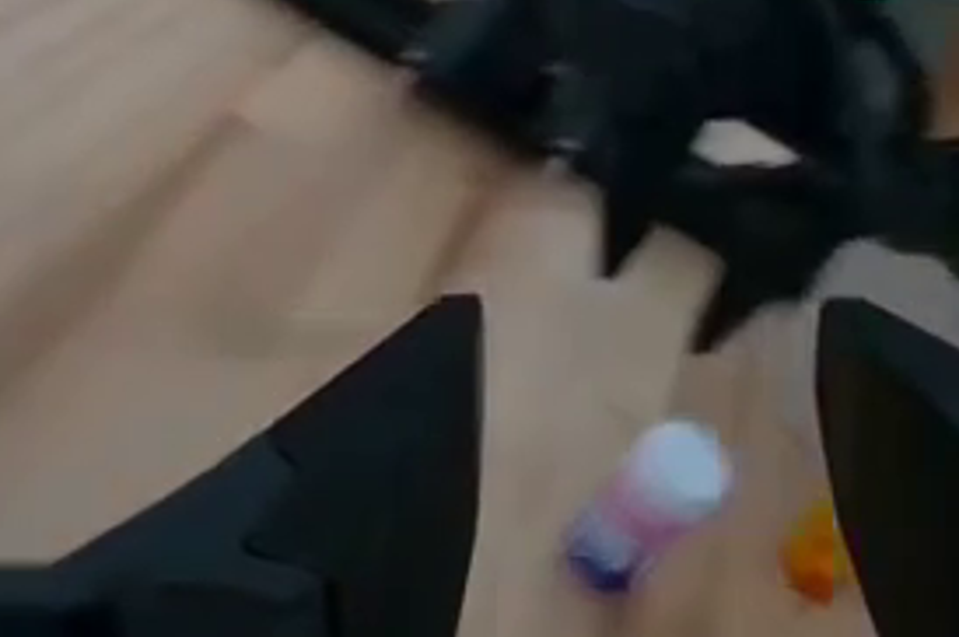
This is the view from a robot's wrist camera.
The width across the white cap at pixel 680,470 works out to 3.8cm.
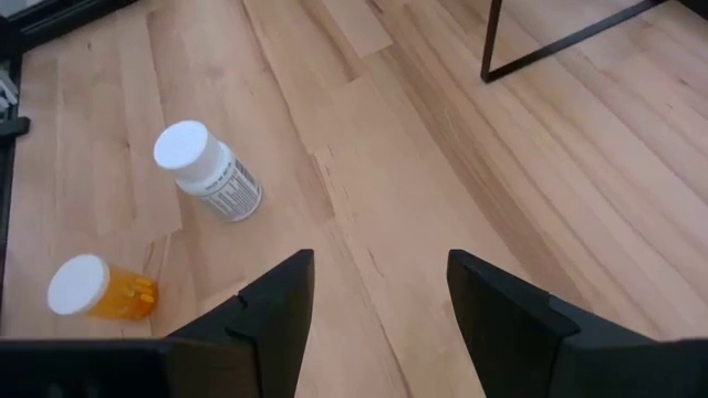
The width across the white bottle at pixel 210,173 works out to 4.8cm.
